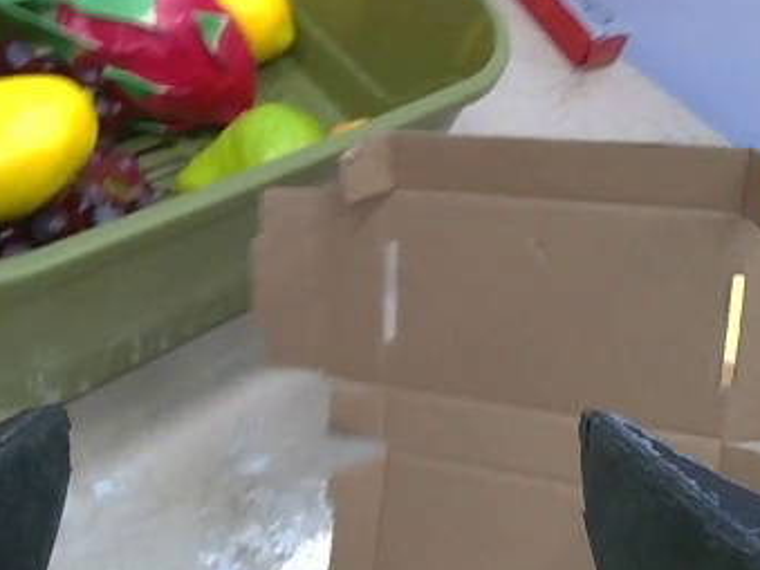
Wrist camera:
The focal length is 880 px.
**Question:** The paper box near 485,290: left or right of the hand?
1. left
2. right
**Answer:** 2.

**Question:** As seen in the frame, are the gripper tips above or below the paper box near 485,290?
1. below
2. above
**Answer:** 1.

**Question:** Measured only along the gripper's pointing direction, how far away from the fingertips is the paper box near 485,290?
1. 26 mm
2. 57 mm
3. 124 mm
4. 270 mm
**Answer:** 3.

